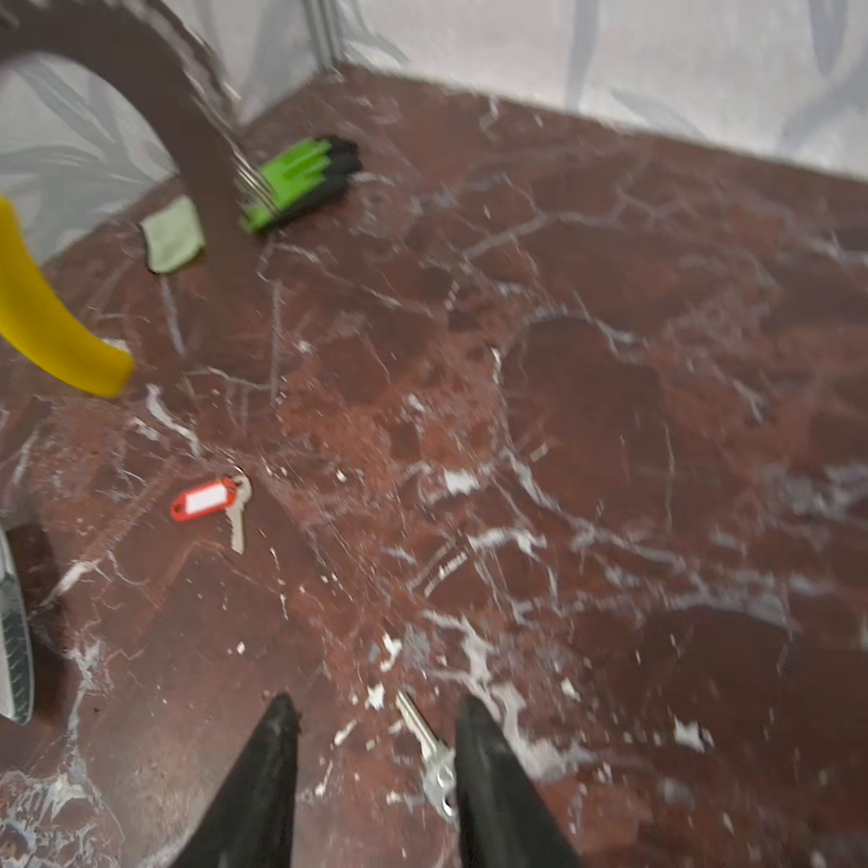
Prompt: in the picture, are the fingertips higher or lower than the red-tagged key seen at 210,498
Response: lower

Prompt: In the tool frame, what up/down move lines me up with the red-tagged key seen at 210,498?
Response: 10.0cm down

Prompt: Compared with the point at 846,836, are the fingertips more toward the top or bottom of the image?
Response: top

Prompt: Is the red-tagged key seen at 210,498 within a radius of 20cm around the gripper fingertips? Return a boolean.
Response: false

